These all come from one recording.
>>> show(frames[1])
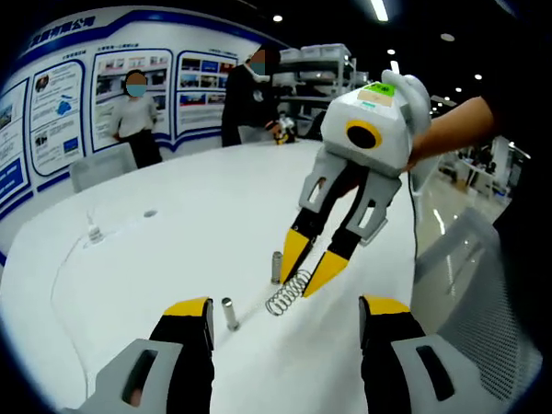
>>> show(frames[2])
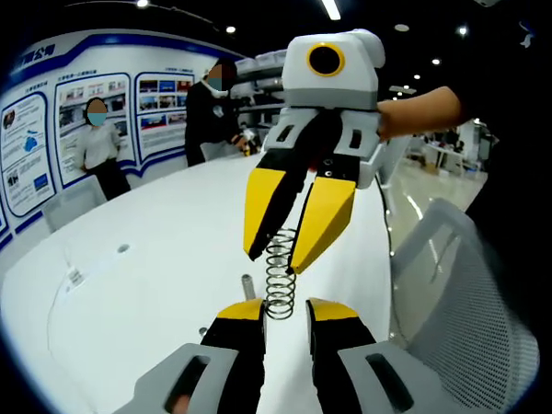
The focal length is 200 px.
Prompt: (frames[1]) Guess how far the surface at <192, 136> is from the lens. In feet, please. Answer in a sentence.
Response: In camera coordinates, the surface at <192, 136> has a depth of 7.2 ft.

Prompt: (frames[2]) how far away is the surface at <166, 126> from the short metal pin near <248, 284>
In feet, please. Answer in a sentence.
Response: A string stretched from the short metal pin near <248, 284> to the surface at <166, 126> would measure 8.3 ft.

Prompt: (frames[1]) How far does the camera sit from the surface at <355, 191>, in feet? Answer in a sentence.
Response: From the lens, the surface at <355, 191> is about 2.1 ft away.

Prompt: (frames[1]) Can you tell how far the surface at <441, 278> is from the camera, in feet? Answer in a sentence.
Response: The surface at <441, 278> sits 0.8 ft from the camera.

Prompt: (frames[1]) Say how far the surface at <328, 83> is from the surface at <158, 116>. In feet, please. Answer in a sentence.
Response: The actual distance between the surface at <328, 83> and the surface at <158, 116> is close to 9.3 ft.

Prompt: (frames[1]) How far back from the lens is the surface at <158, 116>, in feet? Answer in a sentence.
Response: From the lens, the surface at <158, 116> is about 5.7 ft away.

